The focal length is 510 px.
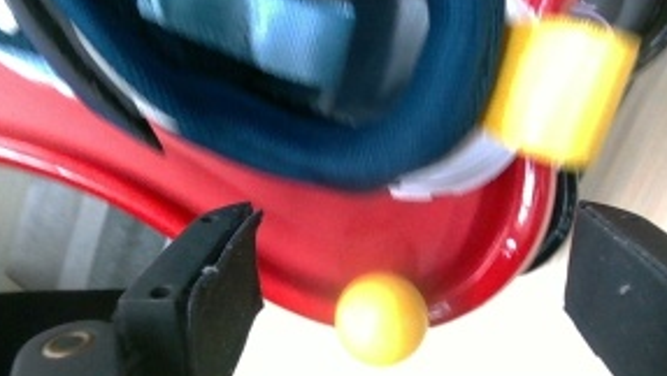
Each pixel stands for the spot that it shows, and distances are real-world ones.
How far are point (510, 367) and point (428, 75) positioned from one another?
445 mm

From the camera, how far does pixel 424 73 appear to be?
0.09m

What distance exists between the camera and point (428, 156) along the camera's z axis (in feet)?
0.31

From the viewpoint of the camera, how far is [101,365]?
0.204ft

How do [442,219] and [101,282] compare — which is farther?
[101,282]

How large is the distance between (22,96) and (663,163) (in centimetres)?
45.7

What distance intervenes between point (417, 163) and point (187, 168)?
11.4 centimetres

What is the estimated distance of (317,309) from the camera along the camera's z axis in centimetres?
19.0

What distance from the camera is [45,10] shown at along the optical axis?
0.10 meters

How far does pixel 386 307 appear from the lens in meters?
0.16

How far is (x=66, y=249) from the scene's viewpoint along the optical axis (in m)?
1.45

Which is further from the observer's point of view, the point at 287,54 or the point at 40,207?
the point at 40,207

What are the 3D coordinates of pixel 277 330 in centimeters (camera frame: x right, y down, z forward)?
(-6.4, 16.6, 58.4)

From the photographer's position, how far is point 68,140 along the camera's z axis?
0.612ft

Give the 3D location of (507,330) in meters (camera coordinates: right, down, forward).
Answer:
(0.166, 0.136, 0.467)

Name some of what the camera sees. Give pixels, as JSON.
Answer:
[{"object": "sneaker", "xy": [338, 54]}]

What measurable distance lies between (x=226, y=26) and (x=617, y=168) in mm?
408

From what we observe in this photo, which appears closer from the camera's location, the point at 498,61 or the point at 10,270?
the point at 498,61
